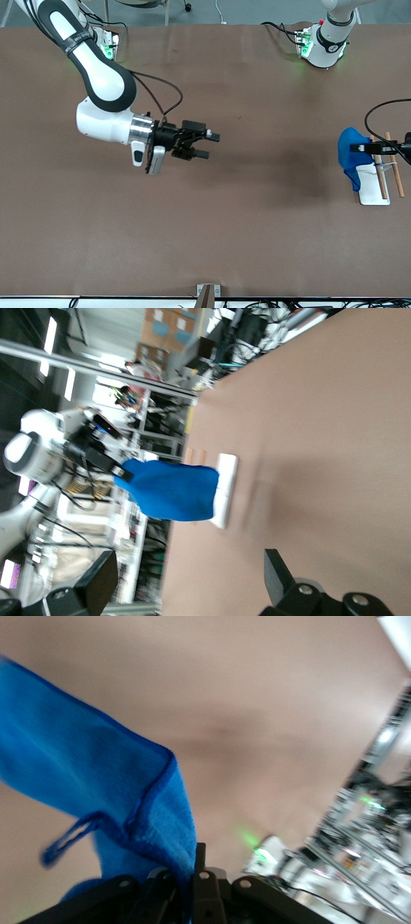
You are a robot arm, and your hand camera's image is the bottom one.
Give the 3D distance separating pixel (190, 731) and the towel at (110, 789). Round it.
39cm.
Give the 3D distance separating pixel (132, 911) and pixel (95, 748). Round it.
13cm.
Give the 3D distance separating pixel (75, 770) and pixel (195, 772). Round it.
45cm.
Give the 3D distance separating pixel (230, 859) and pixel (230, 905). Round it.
98cm.
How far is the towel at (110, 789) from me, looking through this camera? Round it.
16cm.
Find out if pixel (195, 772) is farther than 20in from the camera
Yes.
